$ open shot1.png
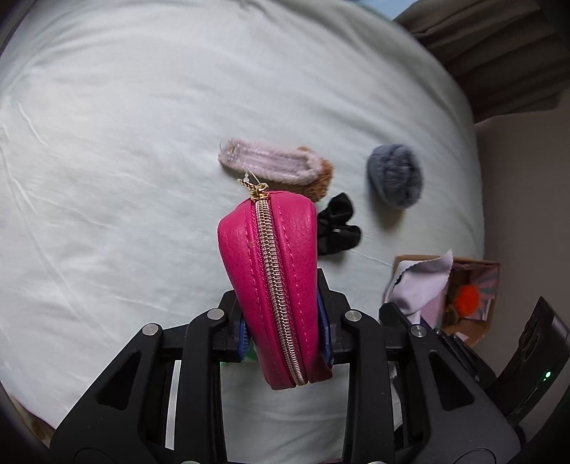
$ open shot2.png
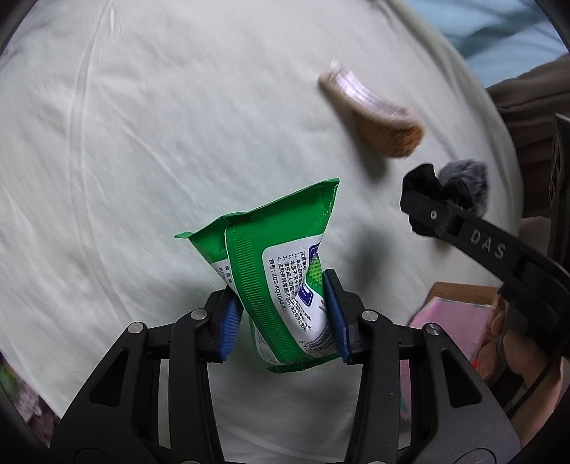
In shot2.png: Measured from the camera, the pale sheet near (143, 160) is 12.0 cm away.
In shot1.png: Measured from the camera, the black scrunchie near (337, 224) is 23.1 cm away.
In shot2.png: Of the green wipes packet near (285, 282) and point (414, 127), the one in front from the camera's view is the green wipes packet near (285, 282).
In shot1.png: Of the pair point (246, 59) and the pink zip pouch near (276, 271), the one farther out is point (246, 59).
